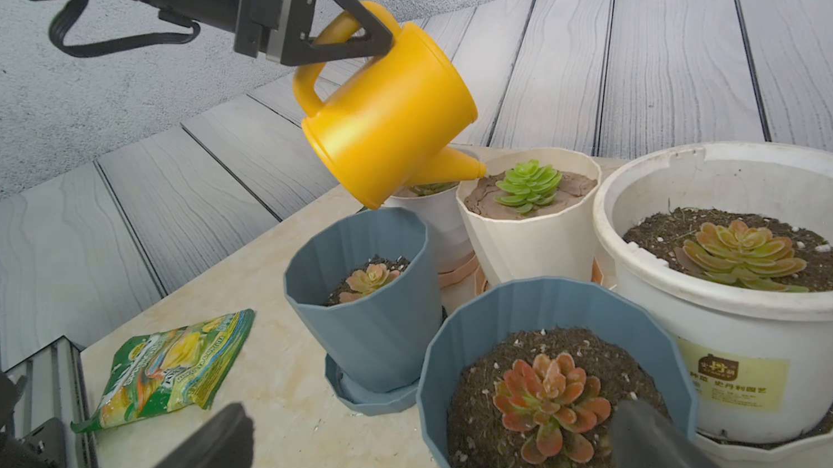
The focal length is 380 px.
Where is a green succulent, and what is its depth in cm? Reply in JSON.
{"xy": [527, 185], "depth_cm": 33.7}
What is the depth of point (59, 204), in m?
0.58
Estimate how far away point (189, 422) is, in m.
0.39
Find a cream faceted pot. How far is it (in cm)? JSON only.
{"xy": [534, 244], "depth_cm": 30.9}
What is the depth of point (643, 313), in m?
0.20
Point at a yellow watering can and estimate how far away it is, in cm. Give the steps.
Location: (396, 116)
Endpoints: (324, 164), (452, 66)
Size in pixels = sqrt((452 - 324)^2 + (164 - 66)^2) = 161 px
True size: about 11.6 cm
Distance from the camera = focal length * true size / size in pixels = 380 * 11.6 / 161 = 27.4 cm
